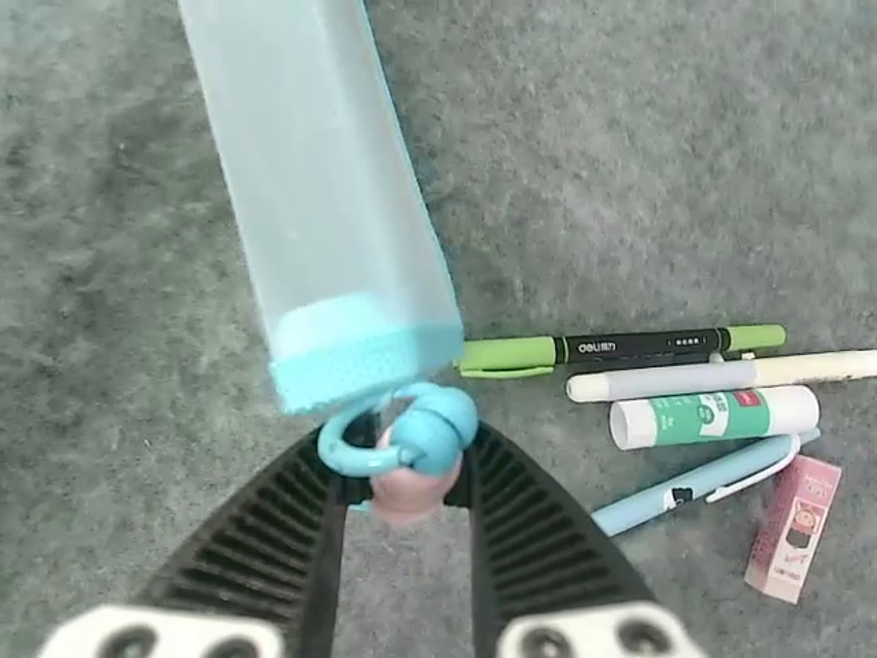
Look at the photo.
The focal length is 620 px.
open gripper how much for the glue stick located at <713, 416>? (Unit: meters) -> It measures about 0.018 metres.
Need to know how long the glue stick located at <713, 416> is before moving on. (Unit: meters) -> Roughly 0.087 metres.
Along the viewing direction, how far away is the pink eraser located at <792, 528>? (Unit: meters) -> 0.258 metres from the camera.
